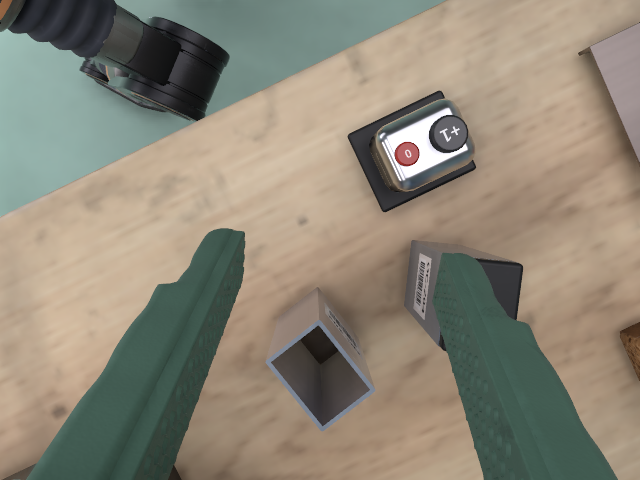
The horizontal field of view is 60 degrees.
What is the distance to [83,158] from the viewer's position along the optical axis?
3.809 feet

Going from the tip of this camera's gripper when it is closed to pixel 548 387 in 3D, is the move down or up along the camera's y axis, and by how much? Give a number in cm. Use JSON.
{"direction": "down", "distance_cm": 2.0}

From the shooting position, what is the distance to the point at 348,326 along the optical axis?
1.067 feet

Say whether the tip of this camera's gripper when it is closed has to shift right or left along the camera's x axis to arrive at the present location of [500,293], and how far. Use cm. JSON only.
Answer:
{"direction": "right", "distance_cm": 6.8}

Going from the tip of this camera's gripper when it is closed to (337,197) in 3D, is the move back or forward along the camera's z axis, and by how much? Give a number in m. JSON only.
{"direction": "forward", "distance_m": 0.157}

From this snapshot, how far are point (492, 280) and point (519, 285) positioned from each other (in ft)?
0.038

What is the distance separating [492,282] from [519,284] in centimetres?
1.1

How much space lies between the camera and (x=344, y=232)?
1.071 ft

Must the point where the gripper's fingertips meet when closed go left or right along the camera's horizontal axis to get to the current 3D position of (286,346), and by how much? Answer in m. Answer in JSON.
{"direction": "left", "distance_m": 0.020}

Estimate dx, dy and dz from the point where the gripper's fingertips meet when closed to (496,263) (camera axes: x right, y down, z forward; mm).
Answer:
(67, 2, 62)

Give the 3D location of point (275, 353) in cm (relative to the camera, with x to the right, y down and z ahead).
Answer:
(-1.9, 4.9, 24.0)

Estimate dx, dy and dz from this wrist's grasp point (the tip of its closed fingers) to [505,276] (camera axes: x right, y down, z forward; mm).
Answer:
(70, 7, 62)

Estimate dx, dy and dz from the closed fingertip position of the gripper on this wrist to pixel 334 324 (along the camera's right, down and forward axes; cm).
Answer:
(0.1, 3.3, 10.2)

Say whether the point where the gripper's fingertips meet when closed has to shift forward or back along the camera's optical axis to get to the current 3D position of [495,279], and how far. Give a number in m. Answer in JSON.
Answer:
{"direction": "forward", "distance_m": 0.062}

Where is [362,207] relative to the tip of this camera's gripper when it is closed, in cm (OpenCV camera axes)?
(1.9, -2.7, 15.8)

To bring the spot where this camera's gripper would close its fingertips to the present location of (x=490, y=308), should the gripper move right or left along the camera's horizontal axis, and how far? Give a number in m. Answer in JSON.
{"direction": "right", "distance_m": 0.035}

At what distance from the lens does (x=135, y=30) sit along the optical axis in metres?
0.655

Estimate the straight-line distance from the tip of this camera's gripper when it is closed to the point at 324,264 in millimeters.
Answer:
160

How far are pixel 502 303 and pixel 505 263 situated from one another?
0.017 meters

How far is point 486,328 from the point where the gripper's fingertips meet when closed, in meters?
0.054
